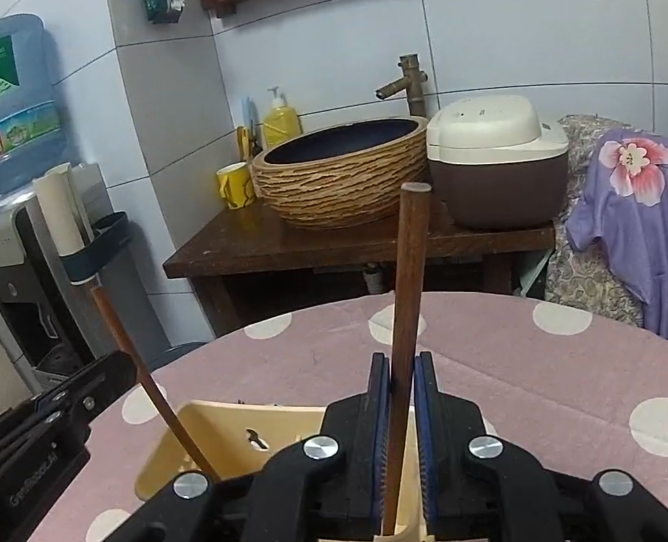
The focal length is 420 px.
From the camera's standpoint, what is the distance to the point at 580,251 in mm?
606

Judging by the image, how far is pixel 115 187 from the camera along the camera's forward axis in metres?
0.909

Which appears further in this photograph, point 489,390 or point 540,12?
point 540,12

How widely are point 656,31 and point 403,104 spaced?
729mm

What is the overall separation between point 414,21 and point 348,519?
1.093m

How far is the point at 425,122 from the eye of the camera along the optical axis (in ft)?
2.749

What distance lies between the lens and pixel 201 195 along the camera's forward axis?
104.1 centimetres

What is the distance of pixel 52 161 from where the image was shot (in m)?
0.805

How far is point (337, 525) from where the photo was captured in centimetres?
6.9

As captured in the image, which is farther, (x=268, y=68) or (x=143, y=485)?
(x=268, y=68)

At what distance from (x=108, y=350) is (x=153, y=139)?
1.640 feet

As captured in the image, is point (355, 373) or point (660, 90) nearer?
point (355, 373)

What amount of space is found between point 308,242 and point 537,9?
0.793 m

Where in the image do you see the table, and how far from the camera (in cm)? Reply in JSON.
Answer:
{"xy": [607, 378], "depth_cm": 33.5}

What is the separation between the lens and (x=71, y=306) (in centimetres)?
80.7

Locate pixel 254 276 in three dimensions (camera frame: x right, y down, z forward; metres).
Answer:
(-0.190, 0.013, 1.000)

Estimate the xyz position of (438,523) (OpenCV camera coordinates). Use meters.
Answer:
(0.018, 0.047, 0.066)

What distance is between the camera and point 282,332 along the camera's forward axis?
553 millimetres
